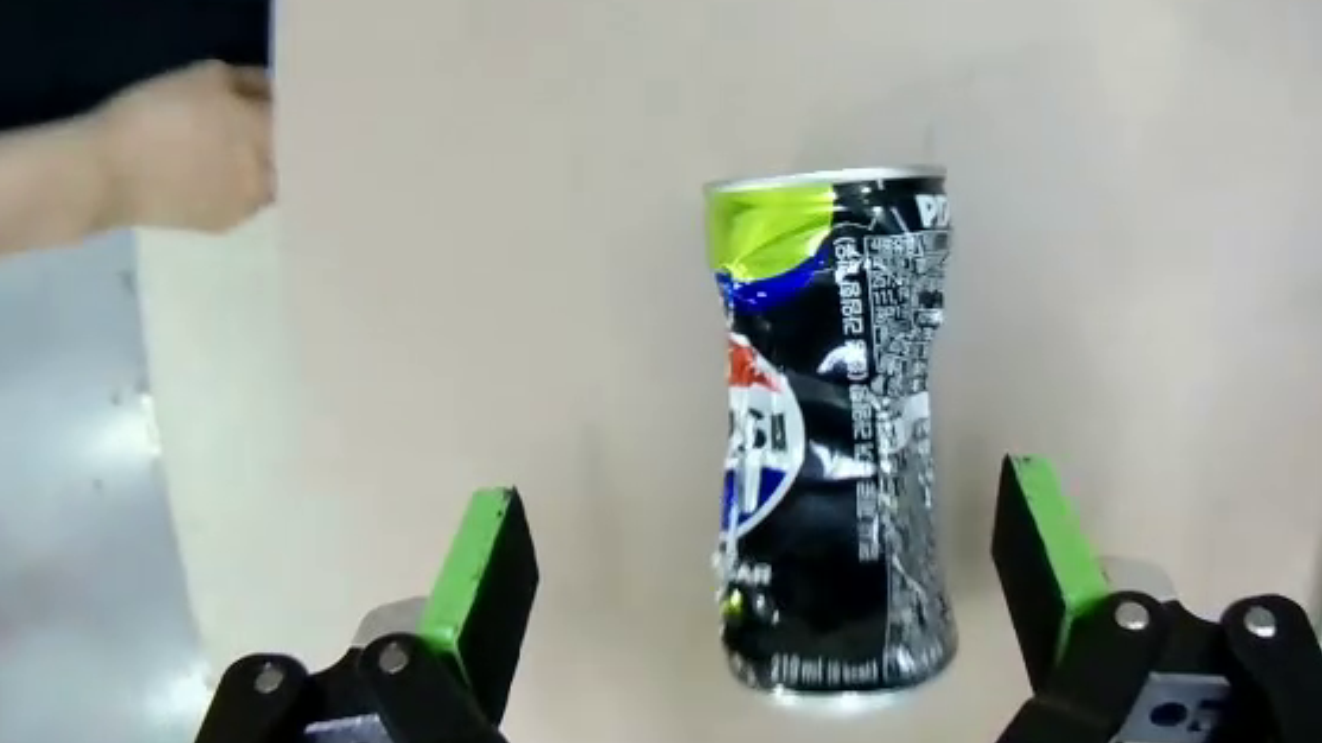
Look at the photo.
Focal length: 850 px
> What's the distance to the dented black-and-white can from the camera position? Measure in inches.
5.9 inches or so.
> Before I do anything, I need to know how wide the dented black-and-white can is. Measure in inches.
That'd be about 1.5 inches.
